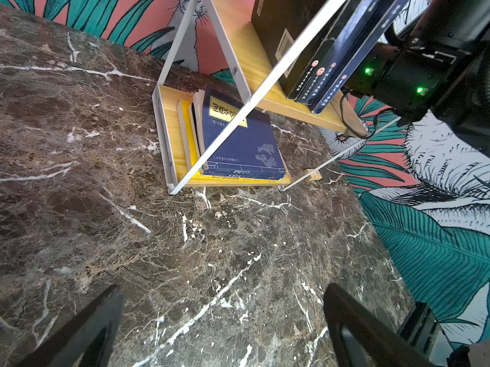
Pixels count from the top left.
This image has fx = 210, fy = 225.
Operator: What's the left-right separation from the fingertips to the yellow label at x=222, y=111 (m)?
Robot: right: 0.006 metres
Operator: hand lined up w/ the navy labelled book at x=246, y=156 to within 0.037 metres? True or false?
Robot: false
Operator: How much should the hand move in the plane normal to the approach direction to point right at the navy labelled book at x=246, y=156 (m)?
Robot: right: 0.049 metres, down: 0.045 metres
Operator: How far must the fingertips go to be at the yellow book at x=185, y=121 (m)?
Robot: ~0.306 metres
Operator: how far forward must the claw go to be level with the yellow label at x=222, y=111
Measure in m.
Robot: ~0.306 metres
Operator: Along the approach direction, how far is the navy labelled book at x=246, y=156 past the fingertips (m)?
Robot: ~0.281 metres
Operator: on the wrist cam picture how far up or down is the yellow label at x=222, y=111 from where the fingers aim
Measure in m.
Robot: up: 0.023 metres
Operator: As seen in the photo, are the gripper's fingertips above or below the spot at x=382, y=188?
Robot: below
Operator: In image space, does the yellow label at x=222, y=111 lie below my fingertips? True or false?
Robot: false
